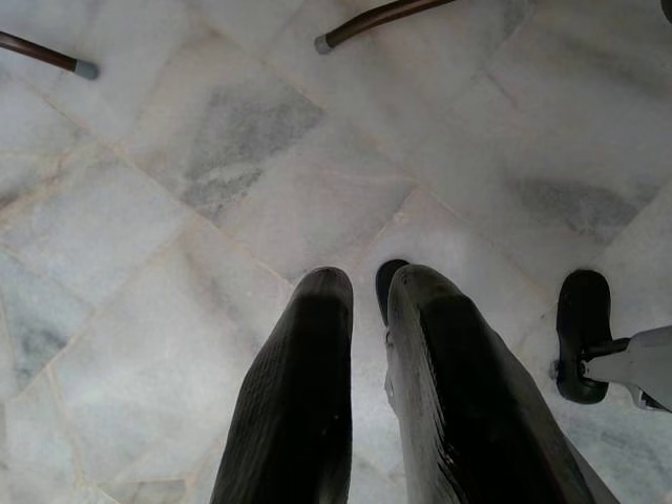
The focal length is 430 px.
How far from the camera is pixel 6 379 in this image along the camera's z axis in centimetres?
70.4

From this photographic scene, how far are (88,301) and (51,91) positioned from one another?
35.4 cm

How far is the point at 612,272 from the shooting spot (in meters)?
0.64

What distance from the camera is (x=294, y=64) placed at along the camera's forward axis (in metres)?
0.67

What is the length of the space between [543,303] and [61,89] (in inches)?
33.44

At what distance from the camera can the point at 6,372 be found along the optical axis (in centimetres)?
70.4

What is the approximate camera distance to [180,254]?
0.68 metres

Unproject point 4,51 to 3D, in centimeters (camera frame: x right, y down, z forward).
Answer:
(-55.9, -33.0, 70.6)

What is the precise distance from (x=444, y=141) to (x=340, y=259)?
244mm

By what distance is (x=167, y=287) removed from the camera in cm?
68.5

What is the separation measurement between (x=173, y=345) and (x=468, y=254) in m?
0.49

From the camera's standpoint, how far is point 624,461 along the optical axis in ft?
2.09

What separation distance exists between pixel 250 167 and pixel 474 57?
0.39 meters

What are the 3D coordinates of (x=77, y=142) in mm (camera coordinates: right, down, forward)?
(-434, -178, 697)

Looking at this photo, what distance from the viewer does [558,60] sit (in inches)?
25.15

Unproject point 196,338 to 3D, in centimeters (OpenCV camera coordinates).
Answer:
(-23.0, 14.3, 68.2)

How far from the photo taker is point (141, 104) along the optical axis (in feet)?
2.26

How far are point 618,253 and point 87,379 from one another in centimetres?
86.9
